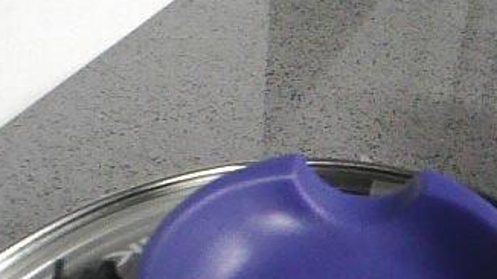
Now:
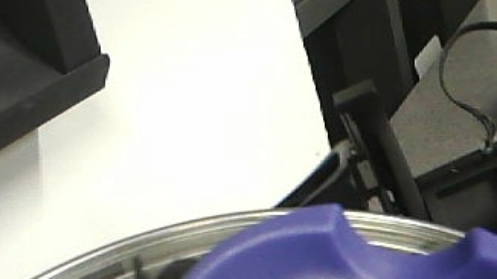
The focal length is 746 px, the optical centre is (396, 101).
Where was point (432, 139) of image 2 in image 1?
out of view
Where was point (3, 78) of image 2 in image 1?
out of view
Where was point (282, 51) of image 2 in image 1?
out of view
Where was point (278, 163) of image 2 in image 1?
out of view
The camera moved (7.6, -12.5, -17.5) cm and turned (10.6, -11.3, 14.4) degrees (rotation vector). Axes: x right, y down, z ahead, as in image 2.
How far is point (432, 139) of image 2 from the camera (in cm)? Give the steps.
In image 1: out of view, so can't triangulate
Depth ≈ 103.3 cm
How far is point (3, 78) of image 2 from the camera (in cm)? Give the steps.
In image 1: out of view, so can't triangulate
Depth ≈ 43.7 cm
